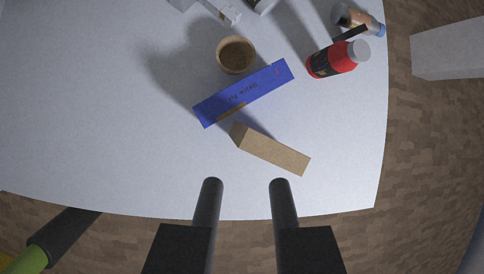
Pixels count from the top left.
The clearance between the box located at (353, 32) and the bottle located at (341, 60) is 3.6 cm.
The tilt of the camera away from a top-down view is 11°.
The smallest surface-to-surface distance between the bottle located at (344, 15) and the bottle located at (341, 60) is 6.3 cm.
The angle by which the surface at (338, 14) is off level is 90°.
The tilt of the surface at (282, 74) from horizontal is 0°.
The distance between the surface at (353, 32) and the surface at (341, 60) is 8.5 cm.
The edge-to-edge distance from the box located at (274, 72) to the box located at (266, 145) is 1.7 cm.
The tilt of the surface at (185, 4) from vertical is 0°.
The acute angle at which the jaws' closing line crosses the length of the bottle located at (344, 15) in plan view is 5°.
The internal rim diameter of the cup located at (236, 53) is 4.9 cm.
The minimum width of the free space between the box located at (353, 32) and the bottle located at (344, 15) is 0.5 cm.
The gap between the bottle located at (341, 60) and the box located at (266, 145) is 12.7 cm.
